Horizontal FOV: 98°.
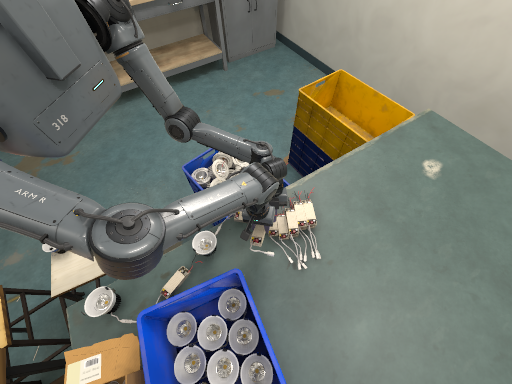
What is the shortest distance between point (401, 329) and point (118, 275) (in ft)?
2.717

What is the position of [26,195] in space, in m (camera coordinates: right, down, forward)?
(-0.316, 0.005, 0.308)

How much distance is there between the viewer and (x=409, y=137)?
44.94 inches

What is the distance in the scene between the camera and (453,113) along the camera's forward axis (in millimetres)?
1848

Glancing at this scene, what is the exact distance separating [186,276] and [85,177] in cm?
187.0

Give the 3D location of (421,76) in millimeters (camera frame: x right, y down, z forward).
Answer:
(1424, -994, 1925)

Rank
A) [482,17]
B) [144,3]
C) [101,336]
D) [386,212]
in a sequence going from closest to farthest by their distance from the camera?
1. [101,336]
2. [386,212]
3. [482,17]
4. [144,3]

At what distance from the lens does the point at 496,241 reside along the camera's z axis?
2.794 feet

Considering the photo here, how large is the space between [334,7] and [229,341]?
3012 mm

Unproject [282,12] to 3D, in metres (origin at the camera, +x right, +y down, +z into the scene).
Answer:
(0.353, -2.393, 2.981)

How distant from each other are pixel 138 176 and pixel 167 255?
57.26 inches

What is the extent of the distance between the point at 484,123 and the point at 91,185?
326.4cm

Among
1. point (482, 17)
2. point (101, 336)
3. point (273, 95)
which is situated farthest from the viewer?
point (273, 95)

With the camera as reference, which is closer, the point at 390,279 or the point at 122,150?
the point at 390,279

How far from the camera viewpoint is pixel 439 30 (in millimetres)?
1682

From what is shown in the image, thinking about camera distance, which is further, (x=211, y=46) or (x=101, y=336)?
(x=211, y=46)

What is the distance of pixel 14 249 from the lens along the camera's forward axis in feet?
5.604

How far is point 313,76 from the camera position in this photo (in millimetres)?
2799

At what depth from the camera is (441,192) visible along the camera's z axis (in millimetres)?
969

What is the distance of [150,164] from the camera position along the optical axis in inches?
83.29

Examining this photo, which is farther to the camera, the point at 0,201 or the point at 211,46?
the point at 211,46

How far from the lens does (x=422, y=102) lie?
79.24 inches

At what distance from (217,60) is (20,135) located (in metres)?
3.116
